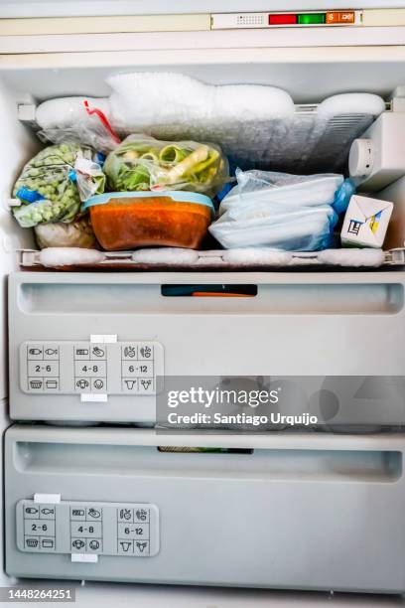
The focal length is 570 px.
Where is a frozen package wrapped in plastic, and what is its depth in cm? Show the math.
Location: (279, 212)
Edges: (209, 227), (333, 205)
Size in pixels = sqrt((333 - 209)^2 + (227 - 205)^2) = 126 px
Real size ≈ 15.4 cm
Distance = focal length * real size / size in pixels = 570 * 15.4 / 126 = 69.7 cm
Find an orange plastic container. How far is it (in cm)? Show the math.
Location: (150, 219)
Edges: (91, 220), (211, 219)
Size in pixels = sqrt((211 - 91)^2 + (220 - 219)^2) = 120 px
Real size ≈ 14.4 cm
Distance = focal length * real size / size in pixels = 570 * 14.4 / 120 = 68.4 cm
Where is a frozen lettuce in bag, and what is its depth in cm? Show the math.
Location: (166, 166)
Edges: (104, 164), (227, 168)
Size in pixels = sqrt((227 - 104)^2 + (168 - 164)^2) = 123 px
Real size ≈ 15.1 cm
Distance = focal length * real size / size in pixels = 570 * 15.1 / 123 = 70.0 cm
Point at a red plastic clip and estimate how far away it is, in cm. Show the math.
Location: (102, 120)
Edges: (84, 99), (120, 142)
Size in pixels = sqrt((120 - 84)^2 + (142 - 99)^2) = 56 px
Real size ≈ 6.8 cm
Distance = focal length * real size / size in pixels = 570 * 6.8 / 56 = 69.2 cm
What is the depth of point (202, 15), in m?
0.625
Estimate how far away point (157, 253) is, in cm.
69.0
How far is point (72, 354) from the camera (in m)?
0.682
